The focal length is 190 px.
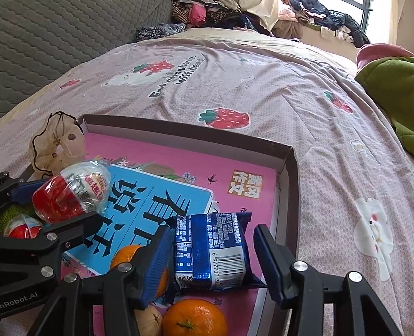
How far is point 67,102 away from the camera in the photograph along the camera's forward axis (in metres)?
0.347

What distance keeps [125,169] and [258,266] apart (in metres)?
0.167

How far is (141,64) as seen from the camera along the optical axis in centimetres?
46.9

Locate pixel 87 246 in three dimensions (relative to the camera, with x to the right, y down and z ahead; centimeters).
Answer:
(-10.7, 6.7, 13.7)

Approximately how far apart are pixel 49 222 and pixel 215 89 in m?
0.332

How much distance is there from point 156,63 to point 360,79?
61.5cm

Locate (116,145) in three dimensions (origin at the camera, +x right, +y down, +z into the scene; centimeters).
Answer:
(-12.0, -3.1, 23.6)

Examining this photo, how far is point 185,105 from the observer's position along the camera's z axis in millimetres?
306

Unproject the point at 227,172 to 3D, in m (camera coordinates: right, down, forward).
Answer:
(0.021, 0.005, 0.200)

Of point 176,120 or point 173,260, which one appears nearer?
point 173,260

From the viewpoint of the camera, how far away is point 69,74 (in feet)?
1.701

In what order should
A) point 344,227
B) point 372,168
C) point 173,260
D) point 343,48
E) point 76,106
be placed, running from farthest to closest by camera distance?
point 343,48 → point 76,106 → point 372,168 → point 344,227 → point 173,260

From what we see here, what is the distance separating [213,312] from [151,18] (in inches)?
60.43

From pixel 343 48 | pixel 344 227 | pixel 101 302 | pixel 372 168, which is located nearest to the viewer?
pixel 101 302

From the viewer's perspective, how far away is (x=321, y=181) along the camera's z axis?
19.5 cm

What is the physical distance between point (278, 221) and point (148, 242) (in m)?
0.112

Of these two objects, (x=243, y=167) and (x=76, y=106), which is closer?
(x=243, y=167)

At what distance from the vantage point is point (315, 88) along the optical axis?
1.211 ft

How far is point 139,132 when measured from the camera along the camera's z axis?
0.778 ft

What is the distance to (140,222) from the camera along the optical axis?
159 mm

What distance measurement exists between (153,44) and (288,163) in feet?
2.549

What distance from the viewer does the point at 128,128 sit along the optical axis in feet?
0.788

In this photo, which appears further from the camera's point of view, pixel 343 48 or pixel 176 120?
pixel 343 48
